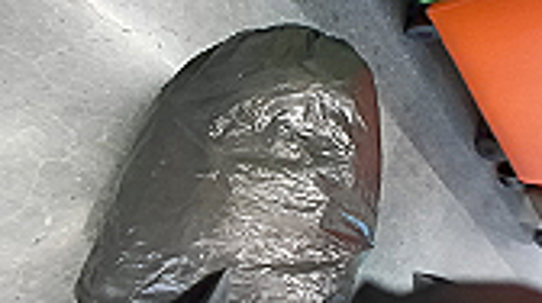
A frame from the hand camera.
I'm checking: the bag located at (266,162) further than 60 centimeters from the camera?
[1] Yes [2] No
2
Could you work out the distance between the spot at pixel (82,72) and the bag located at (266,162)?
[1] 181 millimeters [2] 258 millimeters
2
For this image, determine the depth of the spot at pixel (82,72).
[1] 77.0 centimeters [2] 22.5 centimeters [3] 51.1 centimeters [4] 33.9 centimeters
4
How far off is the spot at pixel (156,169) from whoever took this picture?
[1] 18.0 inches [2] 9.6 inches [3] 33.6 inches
2
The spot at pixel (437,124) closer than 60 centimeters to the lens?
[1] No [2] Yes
1
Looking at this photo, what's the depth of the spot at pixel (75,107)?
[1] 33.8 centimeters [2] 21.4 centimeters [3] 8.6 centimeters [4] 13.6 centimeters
1
